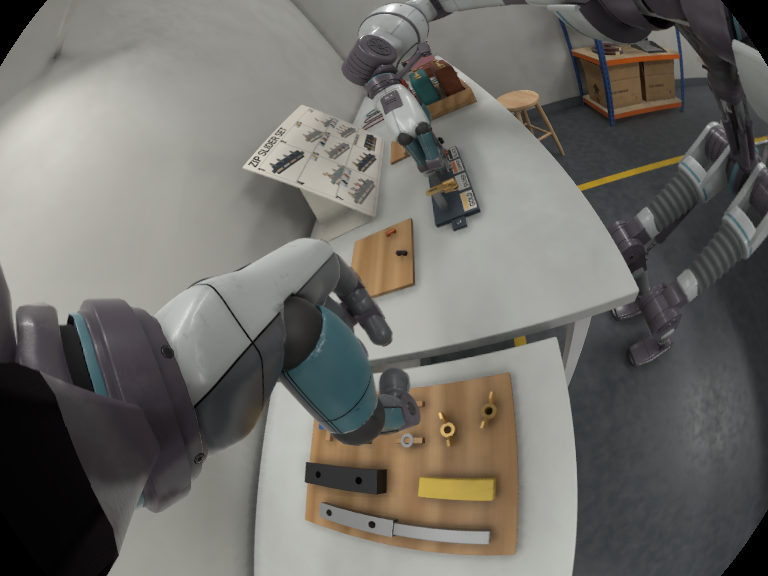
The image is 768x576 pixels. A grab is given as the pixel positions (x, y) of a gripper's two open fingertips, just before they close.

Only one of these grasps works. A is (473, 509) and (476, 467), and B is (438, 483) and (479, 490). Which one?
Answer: A

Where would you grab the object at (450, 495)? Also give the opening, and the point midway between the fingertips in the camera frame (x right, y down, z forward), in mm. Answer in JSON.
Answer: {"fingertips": [[456, 506], [459, 467]], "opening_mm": 44, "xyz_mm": [75, 201, 210]}

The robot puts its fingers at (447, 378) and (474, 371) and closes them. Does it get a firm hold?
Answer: No

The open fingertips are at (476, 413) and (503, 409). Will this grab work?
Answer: Yes

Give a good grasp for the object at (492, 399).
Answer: [[472, 413], [507, 409]]

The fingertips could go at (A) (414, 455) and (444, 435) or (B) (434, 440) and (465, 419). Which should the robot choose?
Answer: B

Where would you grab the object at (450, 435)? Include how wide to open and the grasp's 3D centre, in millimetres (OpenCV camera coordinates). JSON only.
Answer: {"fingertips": [[436, 440], [463, 418]], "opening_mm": 38, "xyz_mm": [70, 150, 249]}

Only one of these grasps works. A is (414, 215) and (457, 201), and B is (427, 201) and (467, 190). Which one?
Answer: B

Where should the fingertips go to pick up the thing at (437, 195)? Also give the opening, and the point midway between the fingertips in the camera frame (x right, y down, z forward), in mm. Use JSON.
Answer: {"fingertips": [[425, 204], [469, 191]], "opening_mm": 80, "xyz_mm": [104, -150, 419]}

